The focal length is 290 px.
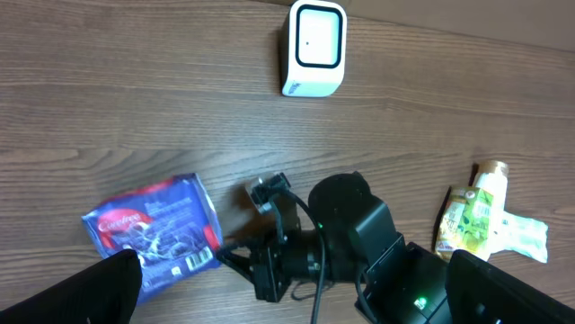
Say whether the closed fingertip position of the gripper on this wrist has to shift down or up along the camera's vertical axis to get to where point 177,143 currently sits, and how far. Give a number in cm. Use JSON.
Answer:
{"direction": "up", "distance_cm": 6.1}

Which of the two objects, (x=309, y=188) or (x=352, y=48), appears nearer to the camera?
(x=309, y=188)

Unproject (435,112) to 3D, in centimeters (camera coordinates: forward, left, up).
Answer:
(56.6, -28.4, 9.9)

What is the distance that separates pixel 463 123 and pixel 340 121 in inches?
10.84

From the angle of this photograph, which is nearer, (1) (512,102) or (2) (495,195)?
(2) (495,195)

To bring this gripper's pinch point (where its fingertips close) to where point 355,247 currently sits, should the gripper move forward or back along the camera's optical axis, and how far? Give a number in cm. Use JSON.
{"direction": "forward", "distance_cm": 15.0}

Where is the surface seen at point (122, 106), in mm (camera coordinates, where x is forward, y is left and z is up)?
(405, 233, 78)

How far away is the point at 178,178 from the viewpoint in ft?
1.18

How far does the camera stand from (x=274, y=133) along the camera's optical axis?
1.522ft

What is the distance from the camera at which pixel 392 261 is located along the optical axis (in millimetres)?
262

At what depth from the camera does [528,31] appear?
62.3 cm

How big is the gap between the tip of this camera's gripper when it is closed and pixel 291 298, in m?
0.38

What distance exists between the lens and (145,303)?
0.38m

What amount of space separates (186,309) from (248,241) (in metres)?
0.15

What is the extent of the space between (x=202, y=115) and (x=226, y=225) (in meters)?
0.17

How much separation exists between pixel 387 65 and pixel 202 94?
34.4cm

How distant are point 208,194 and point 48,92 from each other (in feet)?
0.81

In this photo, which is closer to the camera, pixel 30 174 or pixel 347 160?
pixel 30 174

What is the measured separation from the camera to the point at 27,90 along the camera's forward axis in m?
0.37

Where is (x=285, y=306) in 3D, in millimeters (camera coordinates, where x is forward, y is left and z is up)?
(431, 6, -213)

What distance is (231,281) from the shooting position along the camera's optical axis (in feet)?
1.36

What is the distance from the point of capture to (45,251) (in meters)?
0.35

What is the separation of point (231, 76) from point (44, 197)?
0.974 ft

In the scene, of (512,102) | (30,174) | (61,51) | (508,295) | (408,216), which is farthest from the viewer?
(512,102)

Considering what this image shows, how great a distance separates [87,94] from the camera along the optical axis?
0.39m

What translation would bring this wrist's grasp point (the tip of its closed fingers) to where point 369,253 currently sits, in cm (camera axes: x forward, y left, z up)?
(14.7, -6.8, -4.1)

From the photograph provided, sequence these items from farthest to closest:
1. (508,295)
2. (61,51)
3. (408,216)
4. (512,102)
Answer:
(512,102) > (408,216) > (61,51) > (508,295)
